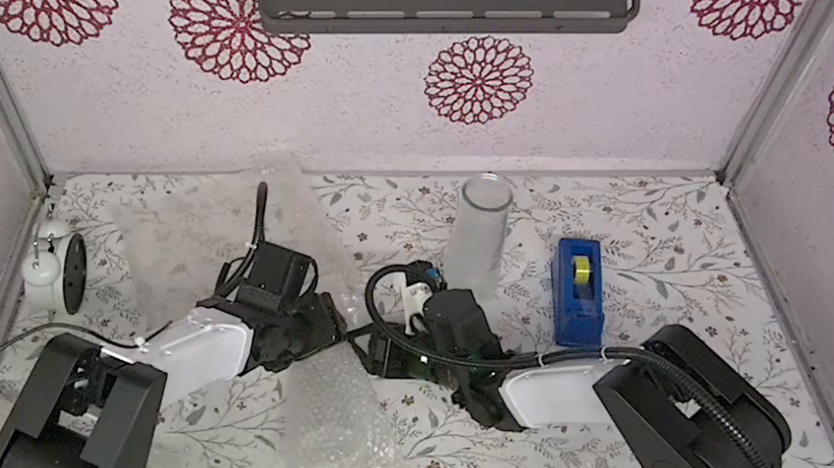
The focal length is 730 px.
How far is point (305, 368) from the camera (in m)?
0.92
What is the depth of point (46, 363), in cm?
53.0
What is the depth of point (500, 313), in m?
1.07
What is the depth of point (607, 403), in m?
0.57
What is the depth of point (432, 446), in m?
0.93
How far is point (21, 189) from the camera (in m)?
1.25
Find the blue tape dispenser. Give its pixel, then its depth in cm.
(580, 302), 101.1 cm
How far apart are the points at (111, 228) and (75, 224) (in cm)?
6.1
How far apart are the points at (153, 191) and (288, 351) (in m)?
0.51
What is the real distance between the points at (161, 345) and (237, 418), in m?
0.40
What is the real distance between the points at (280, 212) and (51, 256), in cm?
36.1
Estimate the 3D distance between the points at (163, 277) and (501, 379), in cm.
57.9
